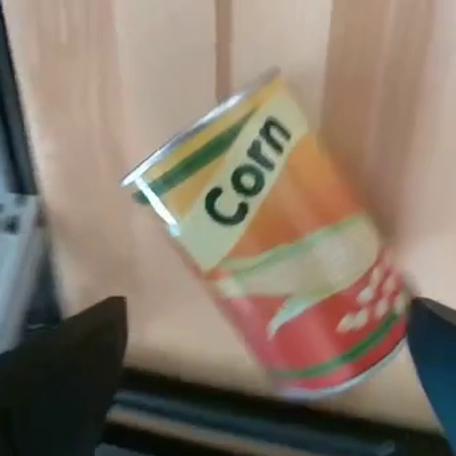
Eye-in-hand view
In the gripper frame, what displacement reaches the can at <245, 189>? 6 millimetres to the left, 26 millimetres up, 28 millimetres forward
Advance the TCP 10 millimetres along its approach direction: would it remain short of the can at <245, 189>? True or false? True
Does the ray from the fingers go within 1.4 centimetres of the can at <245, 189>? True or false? False
